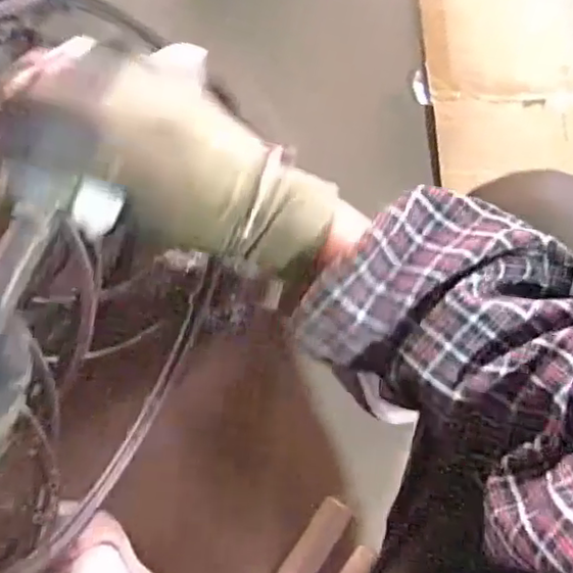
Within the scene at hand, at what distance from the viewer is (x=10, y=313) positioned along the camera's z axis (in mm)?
316

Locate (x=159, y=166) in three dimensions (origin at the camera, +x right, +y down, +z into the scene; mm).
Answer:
(-59, -57, 318)

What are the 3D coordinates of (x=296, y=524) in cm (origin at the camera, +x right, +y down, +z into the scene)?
(1.6, 30.0, 81.9)

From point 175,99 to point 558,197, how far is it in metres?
0.24

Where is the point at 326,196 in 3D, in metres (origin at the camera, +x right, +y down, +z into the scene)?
(0.024, -0.050, 0.366)

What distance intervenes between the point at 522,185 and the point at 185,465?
56.4 centimetres

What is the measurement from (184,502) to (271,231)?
0.55 metres

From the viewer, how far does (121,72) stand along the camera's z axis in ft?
1.06

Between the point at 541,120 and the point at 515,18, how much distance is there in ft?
0.54

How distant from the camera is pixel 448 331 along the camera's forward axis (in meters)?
0.32

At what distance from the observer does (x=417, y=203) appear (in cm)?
35.4

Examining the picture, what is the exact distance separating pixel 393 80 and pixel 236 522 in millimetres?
634

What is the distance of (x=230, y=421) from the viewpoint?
0.81 m

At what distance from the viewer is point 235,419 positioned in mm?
813

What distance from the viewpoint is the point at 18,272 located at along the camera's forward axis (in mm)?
311

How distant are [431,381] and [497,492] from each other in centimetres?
6.3

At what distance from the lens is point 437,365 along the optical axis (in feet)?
1.06

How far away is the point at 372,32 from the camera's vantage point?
0.93 metres
